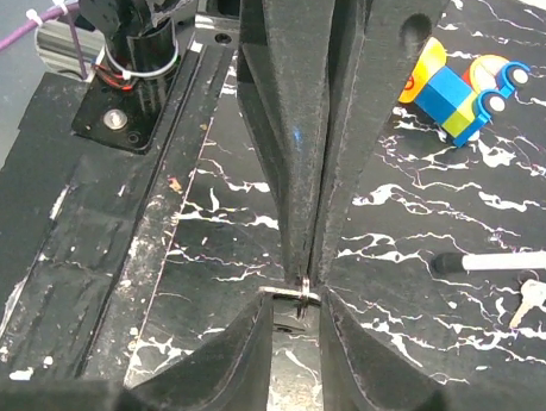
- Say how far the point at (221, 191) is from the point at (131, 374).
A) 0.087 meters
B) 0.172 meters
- B)
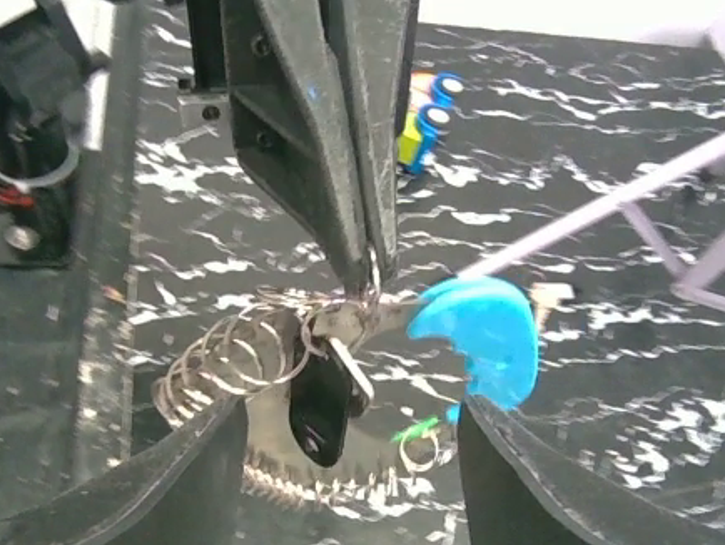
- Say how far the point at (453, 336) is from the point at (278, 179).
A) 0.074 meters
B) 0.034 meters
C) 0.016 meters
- A)
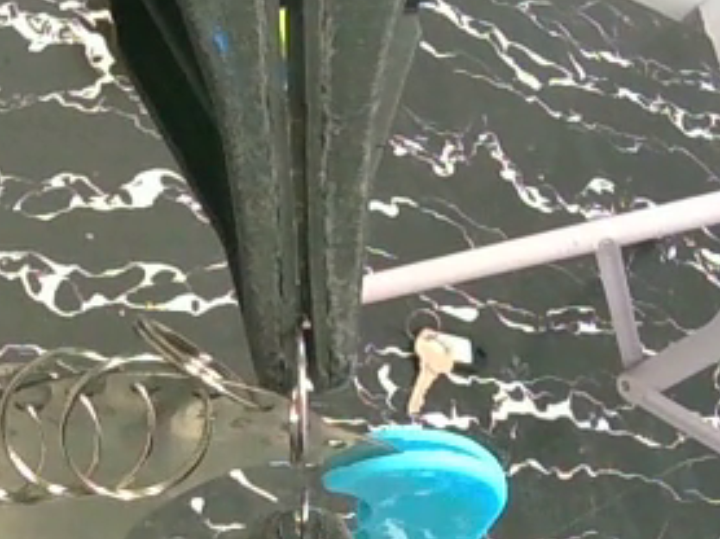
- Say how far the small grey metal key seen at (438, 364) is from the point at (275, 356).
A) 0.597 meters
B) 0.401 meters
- B)
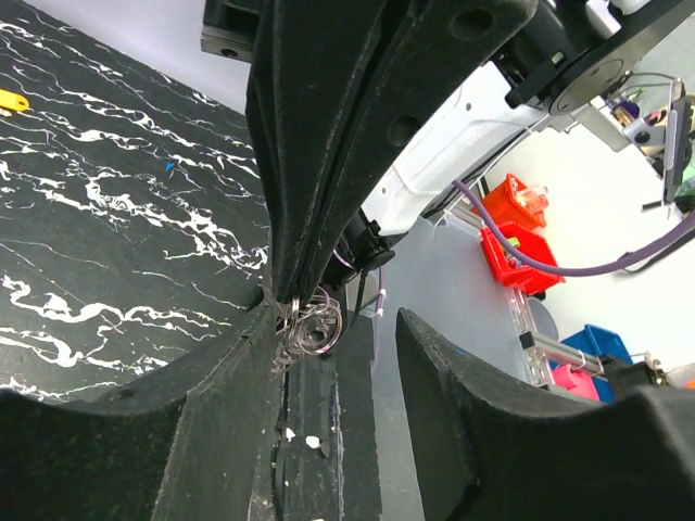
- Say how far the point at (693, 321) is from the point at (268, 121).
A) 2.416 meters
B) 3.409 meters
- A)
